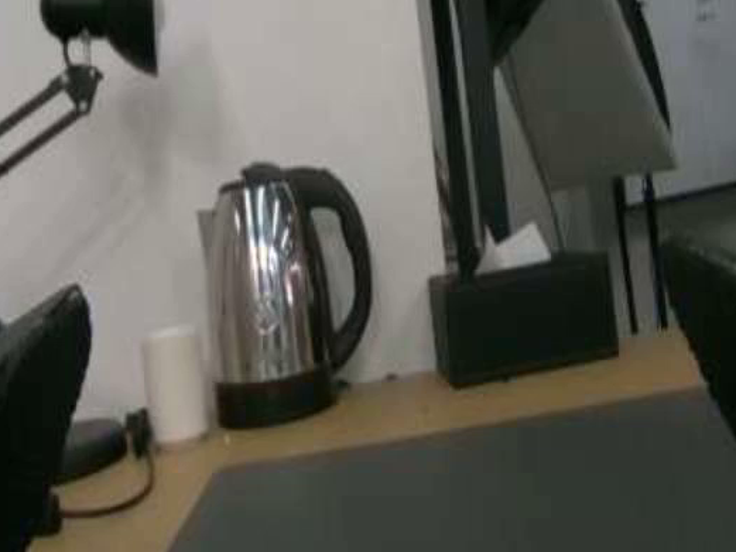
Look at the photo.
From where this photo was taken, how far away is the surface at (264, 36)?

92cm

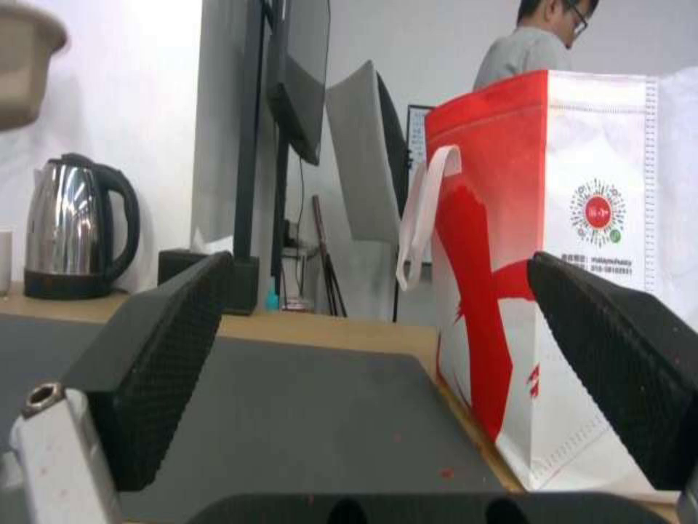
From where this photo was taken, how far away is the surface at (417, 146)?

277cm

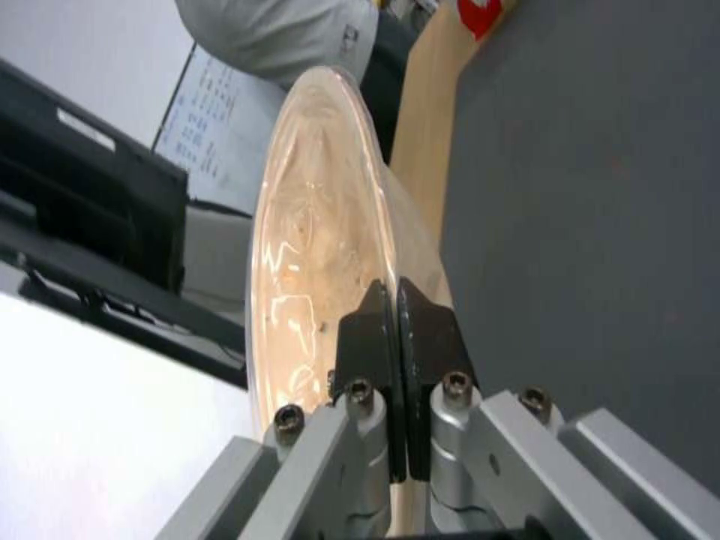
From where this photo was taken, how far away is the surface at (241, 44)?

120cm

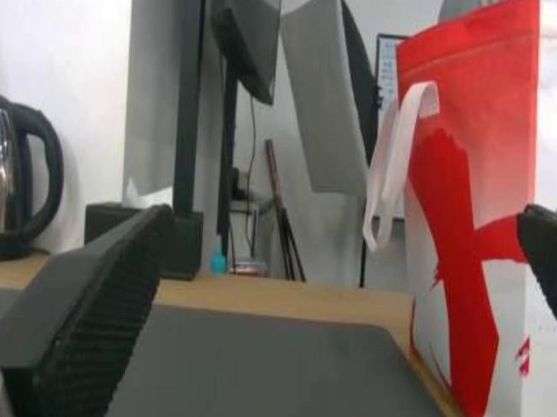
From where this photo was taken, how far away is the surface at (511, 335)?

31cm

